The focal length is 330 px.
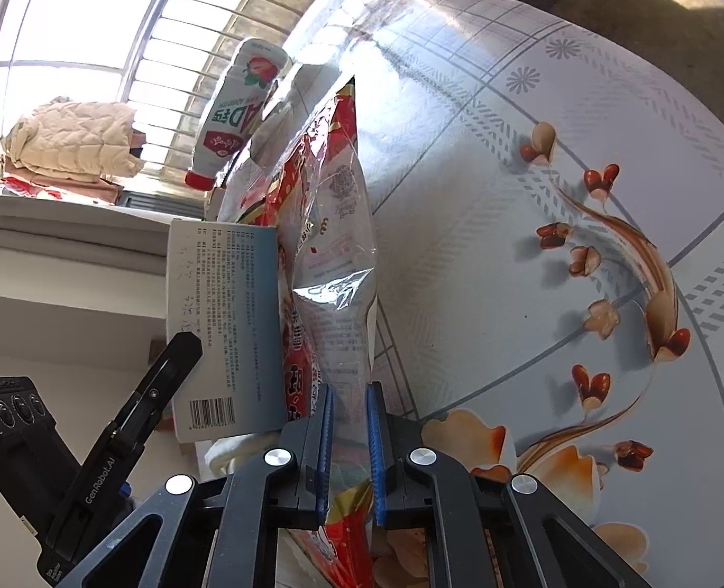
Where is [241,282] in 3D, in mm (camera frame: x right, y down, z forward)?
(-71, -7, 184)

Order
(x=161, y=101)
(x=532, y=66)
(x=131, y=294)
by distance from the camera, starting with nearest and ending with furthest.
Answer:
(x=532, y=66) < (x=131, y=294) < (x=161, y=101)

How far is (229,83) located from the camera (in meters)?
0.290

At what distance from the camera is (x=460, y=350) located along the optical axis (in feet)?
0.350

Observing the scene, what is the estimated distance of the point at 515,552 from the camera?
0.047m

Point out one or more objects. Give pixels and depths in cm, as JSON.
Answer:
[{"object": "red snack bag", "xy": [330, 264], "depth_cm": 13.2}]

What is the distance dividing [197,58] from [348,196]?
2115mm

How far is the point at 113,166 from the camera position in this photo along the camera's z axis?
1.234 m

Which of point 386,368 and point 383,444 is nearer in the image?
point 383,444

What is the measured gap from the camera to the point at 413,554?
102mm

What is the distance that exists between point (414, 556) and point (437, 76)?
0.718ft

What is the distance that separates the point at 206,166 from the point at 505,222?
0.357 metres

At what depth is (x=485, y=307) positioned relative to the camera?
0.102 m

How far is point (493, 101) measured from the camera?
105mm

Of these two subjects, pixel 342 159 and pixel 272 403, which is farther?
pixel 272 403

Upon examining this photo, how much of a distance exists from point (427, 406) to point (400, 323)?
0.116 feet

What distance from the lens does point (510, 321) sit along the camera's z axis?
0.093m

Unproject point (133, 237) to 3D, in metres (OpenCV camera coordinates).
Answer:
(-0.913, -0.243, 1.054)
